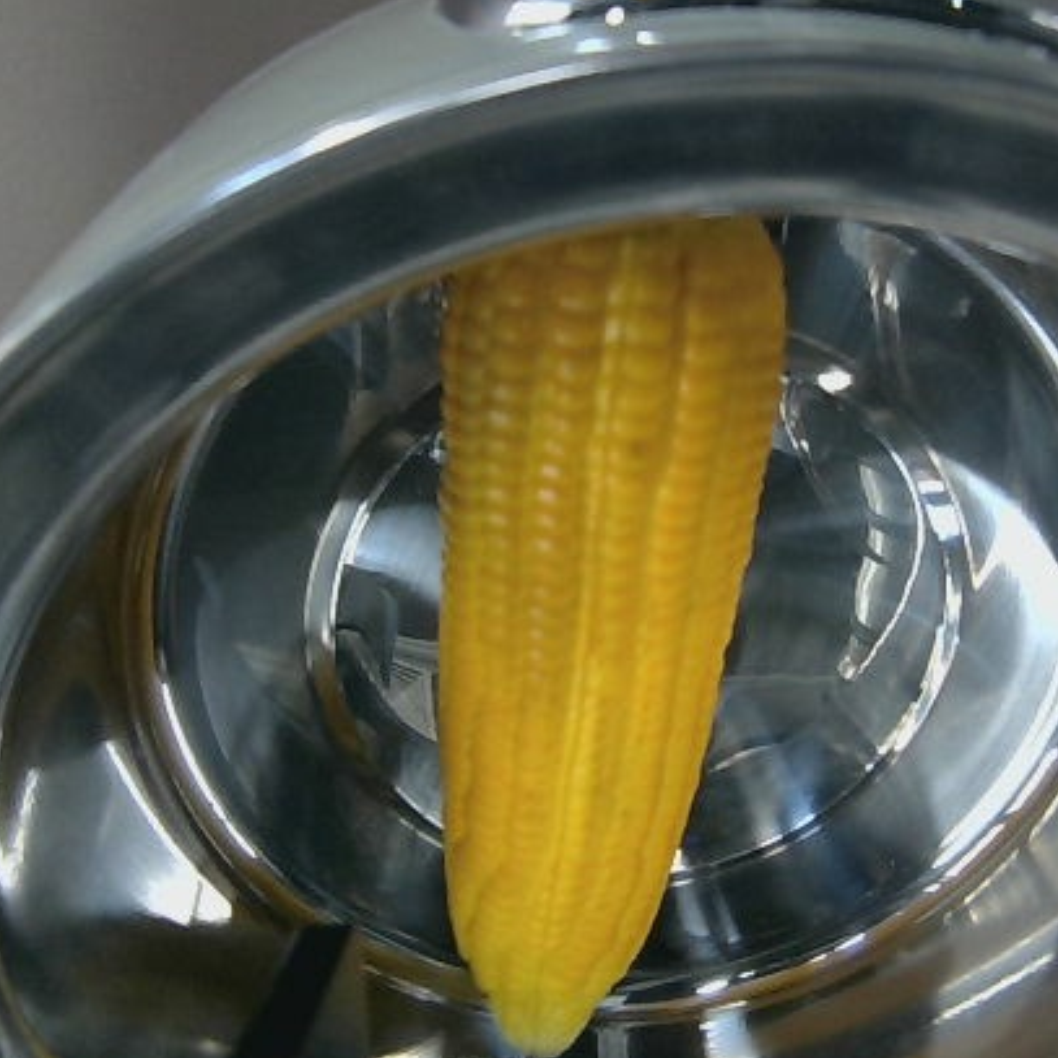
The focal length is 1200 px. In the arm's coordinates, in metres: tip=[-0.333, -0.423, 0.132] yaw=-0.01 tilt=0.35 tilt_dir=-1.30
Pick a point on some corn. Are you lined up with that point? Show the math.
Corn: at (614, 360)
Where the gripper would land: (664, 769)
Error right in the image ≈ -0.008 m
Error up in the image ≈ 0.073 m
Image right, in the arm's axes = (cos(yaw), sin(yaw)) = (cos(-0.01), sin(-0.01)) = (1.000, -0.010)
Image up, in the arm's axes = (-sin(yaw), cos(yaw)) = (0.010, 1.000)
Move = error right × image right + error up × image up = -0.008 × (1.000, -0.010) + 0.073 × (0.010, 1.000) = (-0.007, 0.073) m
New position = tip + move = (-0.333, -0.423) + (-0.007, 0.073) = (-0.340, -0.350) m
Distance to move = √((-0.007)² + 0.073²) = 0.073 m
Lined up (within 0.02 m)? 0.073 ≥ 0.02, so no
